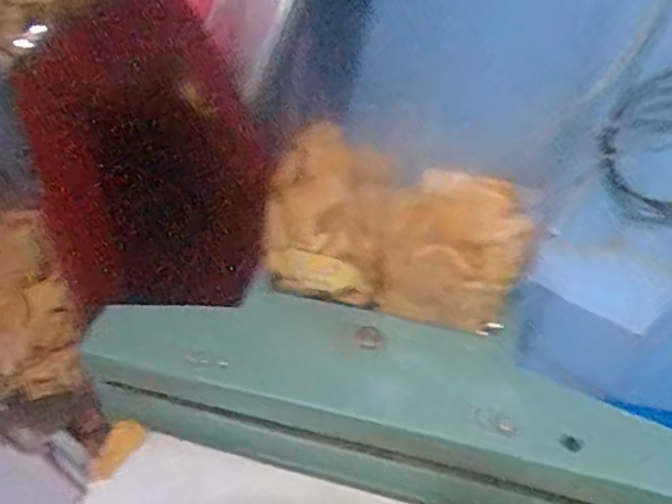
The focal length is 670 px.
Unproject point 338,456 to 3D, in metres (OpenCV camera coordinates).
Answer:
(0.001, 0.163, 0.543)

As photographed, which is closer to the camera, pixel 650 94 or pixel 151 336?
pixel 151 336

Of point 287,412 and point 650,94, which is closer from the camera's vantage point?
point 287,412

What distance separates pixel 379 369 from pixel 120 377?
210 mm

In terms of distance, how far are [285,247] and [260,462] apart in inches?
7.13

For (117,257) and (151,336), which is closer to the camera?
(151,336)

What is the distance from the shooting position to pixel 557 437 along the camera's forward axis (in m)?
0.500

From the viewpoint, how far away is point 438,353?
545 millimetres

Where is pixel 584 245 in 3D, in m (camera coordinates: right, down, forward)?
(0.340, -0.010, 0.985)

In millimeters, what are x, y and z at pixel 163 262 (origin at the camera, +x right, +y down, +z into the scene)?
(-257, 16, 982)

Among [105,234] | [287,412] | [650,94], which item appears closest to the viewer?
[287,412]

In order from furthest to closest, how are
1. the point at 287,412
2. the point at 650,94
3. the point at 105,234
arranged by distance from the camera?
1. the point at 105,234
2. the point at 650,94
3. the point at 287,412

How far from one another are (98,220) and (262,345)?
477 millimetres

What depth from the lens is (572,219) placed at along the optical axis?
0.945 meters

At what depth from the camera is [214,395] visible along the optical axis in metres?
0.528

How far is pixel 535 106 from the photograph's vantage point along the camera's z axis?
0.987 metres

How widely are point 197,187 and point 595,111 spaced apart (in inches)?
19.71

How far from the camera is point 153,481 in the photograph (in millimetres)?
549

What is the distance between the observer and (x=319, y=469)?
21.91 inches

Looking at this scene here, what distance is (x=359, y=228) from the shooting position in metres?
0.521

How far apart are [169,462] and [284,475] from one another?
0.096 meters

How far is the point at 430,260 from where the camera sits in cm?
50.3

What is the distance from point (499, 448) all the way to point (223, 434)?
0.709 ft
